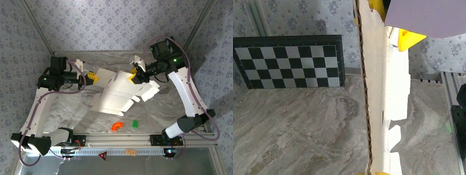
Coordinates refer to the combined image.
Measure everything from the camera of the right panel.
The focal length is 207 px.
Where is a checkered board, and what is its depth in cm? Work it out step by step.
Location: (289, 60)
Edge pixels: (236, 63), (342, 60)
Size in pixels = √((342 − 236)² + (63 − 60)²) = 106 px
Physical size ≈ 35.6 cm
Depth = focal length × physical size ÷ size in pixels = 207 × 35.6 ÷ 106 = 69.5 cm
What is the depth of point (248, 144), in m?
0.561
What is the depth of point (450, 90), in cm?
74.7
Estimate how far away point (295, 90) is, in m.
0.746
